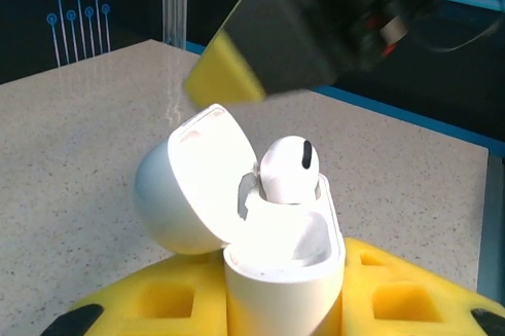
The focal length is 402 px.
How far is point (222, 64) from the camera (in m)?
0.176
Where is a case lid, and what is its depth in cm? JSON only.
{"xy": [189, 185], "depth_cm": 6.1}
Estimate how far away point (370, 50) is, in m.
0.182
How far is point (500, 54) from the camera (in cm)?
63.4
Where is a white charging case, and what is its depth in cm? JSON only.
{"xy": [282, 277], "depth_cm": 6.1}
